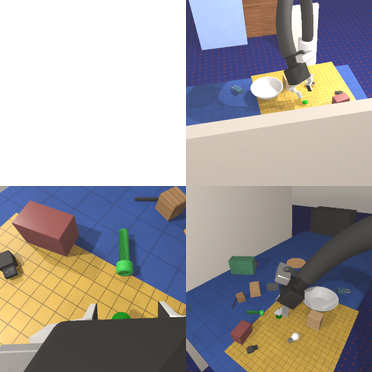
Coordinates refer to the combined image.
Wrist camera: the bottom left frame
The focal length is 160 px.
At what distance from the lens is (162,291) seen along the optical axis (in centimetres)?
17.4

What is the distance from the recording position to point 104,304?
17.4cm

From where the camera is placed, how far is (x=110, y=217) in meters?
0.215

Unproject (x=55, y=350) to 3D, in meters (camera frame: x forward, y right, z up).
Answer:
(0.053, -0.011, -0.021)

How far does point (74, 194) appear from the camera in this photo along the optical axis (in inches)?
9.13

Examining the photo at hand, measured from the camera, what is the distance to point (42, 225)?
17.0cm

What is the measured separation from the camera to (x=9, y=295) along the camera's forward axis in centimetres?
18.5

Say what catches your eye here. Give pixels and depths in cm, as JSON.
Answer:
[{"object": "plug", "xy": [6, 264], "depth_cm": 18.7}, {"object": "bolt", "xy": [124, 255], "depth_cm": 17.6}, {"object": "block", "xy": [47, 227], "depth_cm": 16.9}, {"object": "cube", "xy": [171, 203], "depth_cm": 18.3}]

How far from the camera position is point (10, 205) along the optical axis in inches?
9.05

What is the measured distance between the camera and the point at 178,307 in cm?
16.6

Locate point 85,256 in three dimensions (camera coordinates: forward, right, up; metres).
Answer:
(0.196, -0.007, 0.028)
